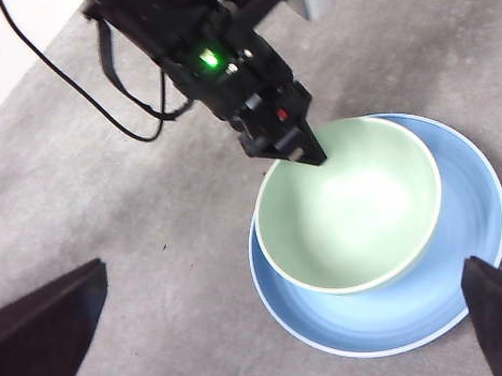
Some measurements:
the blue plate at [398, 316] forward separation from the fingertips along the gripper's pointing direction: 6.7 in.
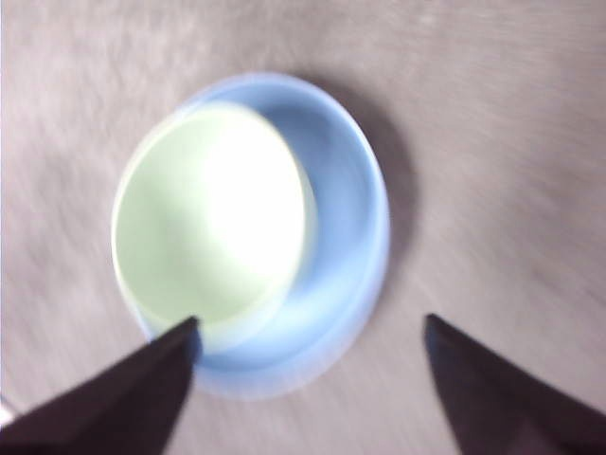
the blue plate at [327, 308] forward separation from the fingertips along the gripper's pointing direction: 4.4 in.
